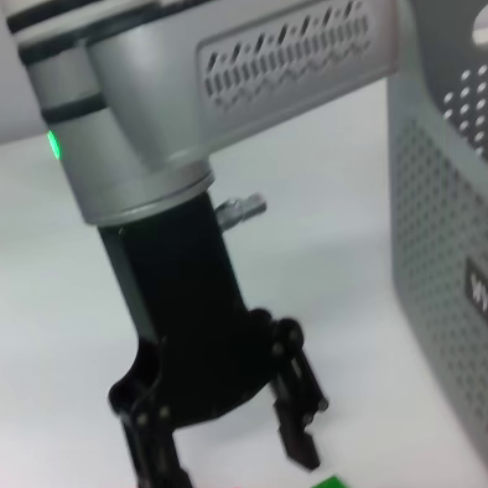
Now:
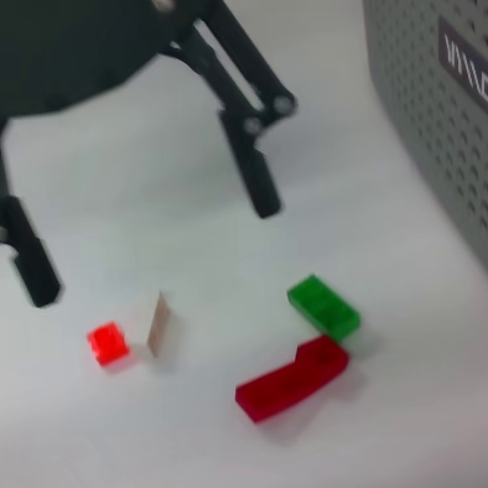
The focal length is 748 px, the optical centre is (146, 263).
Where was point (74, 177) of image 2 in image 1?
[107, 344]
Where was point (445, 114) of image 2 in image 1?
[468, 341]
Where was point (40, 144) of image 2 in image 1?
[77, 307]
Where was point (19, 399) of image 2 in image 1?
out of view
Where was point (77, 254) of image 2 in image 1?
[103, 421]
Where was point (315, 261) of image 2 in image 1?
[337, 464]
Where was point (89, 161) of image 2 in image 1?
[123, 330]
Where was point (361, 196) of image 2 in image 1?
[382, 400]
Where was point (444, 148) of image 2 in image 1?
[465, 370]
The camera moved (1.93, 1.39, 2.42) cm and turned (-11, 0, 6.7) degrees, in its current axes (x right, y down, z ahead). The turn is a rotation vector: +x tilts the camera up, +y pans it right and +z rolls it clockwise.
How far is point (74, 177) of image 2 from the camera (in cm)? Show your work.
In image 1: (107, 344)
Lens distortion: small
Without the rotation = (107, 344) rotated by (11, 0, -6.7) degrees = (108, 204)
Shift in x = 108 - 74 = 34 px
Pixels from centre = 108 - 146 = -38 px
Depth = (focal length · move right - pixels from centre · move ahead) / shift = (748 · 1.93 - (-38) · 2.42) / 34 = (1443.64 - (-91.96)) / 34 = 1535.6 / 34 = 45.2 cm
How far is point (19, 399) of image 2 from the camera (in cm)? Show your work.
In image 1: out of view, so can't triangulate
Estimated depth ≈ 35.9 cm
